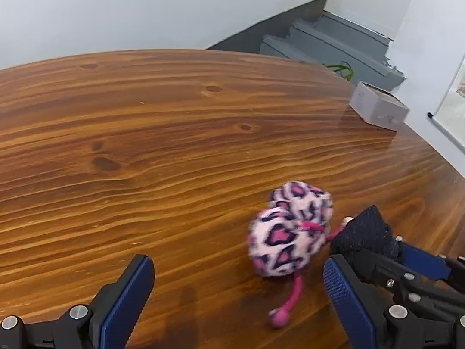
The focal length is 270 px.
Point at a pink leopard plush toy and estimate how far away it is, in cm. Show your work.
Position in the image: (285, 234)
Opposite edges: (248, 235), (308, 263)
Span in the image = √((308 − 248)² + (263 − 235)²) = 66 px
Physical span ≈ 4.4 cm
Depth = focal length × physical span ÷ span in the image = 270 × 4.4 ÷ 66 = 18.0 cm
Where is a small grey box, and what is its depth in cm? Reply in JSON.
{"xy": [379, 108], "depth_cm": 44.1}
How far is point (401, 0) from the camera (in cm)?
115.1
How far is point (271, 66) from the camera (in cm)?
56.0
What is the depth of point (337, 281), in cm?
9.9
